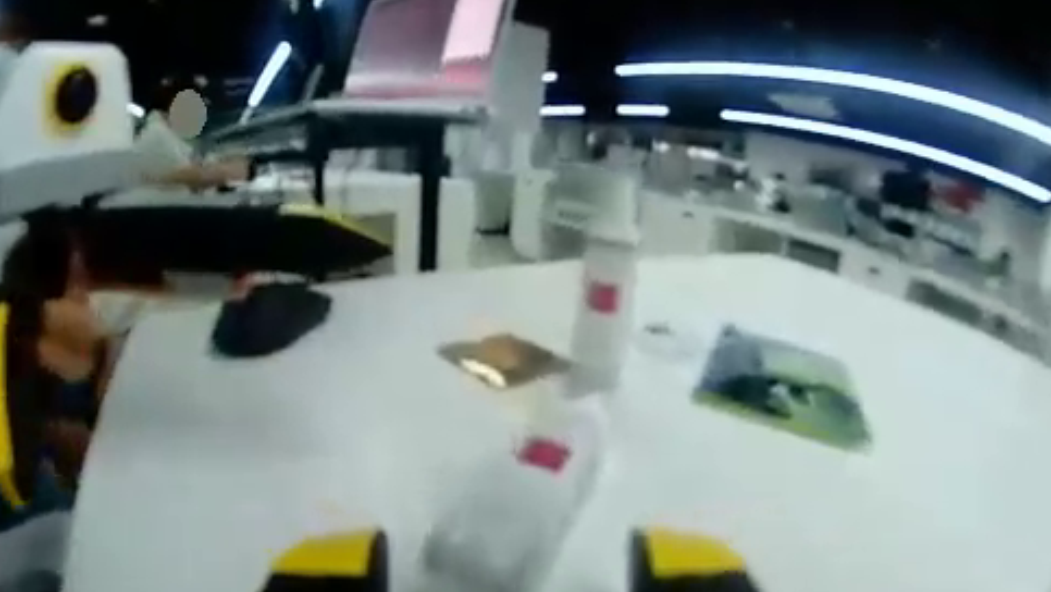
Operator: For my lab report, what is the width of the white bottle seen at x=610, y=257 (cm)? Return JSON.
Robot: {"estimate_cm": 2.8}
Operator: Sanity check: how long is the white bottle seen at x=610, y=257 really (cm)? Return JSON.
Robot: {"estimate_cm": 12.2}
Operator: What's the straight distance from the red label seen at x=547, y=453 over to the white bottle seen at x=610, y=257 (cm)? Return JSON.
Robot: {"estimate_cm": 12.2}
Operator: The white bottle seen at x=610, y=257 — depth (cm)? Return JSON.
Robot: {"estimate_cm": 22.9}
